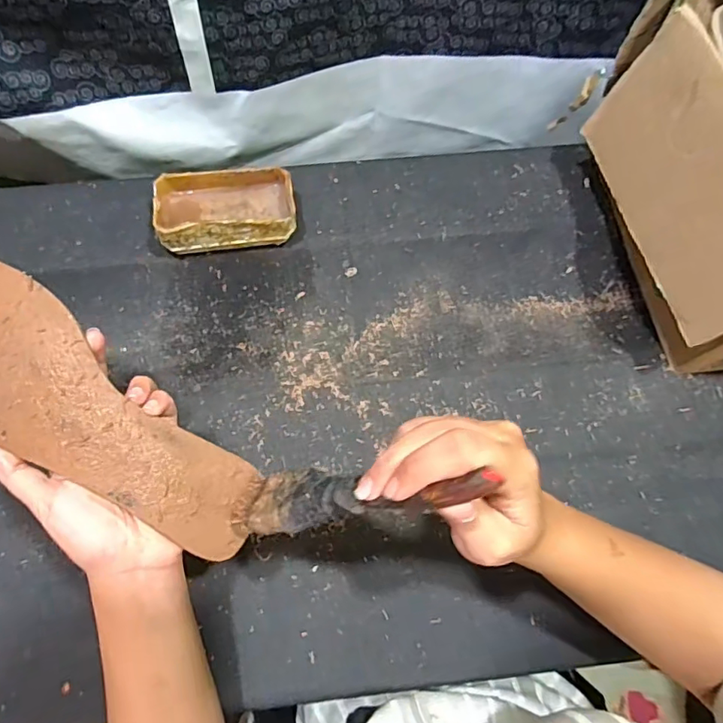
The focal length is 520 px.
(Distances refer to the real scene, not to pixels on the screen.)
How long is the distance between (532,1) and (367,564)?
24.37 inches

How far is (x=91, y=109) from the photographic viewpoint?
586mm

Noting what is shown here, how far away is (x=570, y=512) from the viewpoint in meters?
0.33

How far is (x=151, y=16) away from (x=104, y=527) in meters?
0.51

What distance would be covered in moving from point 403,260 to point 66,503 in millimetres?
363

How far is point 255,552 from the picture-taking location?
403 mm

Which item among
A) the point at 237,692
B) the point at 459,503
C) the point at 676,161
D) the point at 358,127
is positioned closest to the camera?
the point at 459,503

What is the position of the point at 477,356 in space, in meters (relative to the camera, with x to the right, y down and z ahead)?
(0.102, -0.006, 0.492)

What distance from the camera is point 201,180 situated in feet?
1.56

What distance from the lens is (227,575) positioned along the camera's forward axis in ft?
1.29

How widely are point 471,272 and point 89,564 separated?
414mm

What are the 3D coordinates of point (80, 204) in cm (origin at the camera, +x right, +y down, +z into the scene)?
(-27.8, -15.6, 48.4)

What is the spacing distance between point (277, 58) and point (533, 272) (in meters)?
0.38

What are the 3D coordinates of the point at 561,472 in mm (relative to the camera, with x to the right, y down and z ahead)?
(161, 90, 456)

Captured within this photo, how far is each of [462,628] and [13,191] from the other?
22.02 inches

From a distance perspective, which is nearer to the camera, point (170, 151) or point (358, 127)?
point (170, 151)

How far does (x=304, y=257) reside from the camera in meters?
0.50

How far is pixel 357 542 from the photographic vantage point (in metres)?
0.41

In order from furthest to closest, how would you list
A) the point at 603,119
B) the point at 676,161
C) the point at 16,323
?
the point at 603,119 > the point at 676,161 > the point at 16,323

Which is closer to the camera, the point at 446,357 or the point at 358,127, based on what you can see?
the point at 446,357

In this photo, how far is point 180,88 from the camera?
60.3 cm

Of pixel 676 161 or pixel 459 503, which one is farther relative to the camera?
pixel 676 161

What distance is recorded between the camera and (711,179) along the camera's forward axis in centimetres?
40.2
